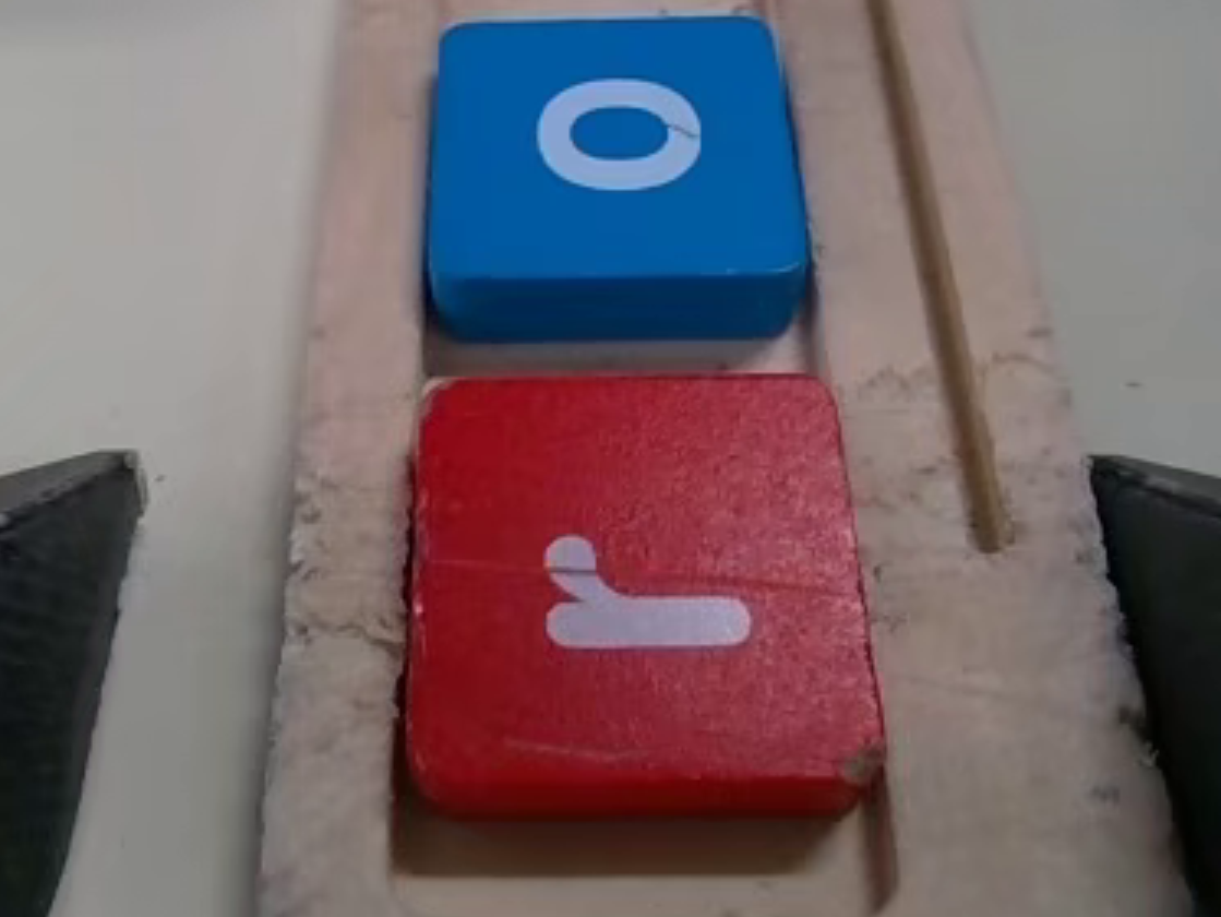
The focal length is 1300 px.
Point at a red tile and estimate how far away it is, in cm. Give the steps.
Position in the image: (639, 617)
Edges: (414, 597), (862, 597)
Span in pixels = 862 − 414 = 448 px
Physical span ≈ 3.1 cm
Depth = focal length × physical span ÷ span in pixels = 1300 × 3.1 ÷ 448 = 9.0 cm
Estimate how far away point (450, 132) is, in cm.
11.6
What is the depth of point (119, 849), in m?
0.09
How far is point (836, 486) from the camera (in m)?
0.09
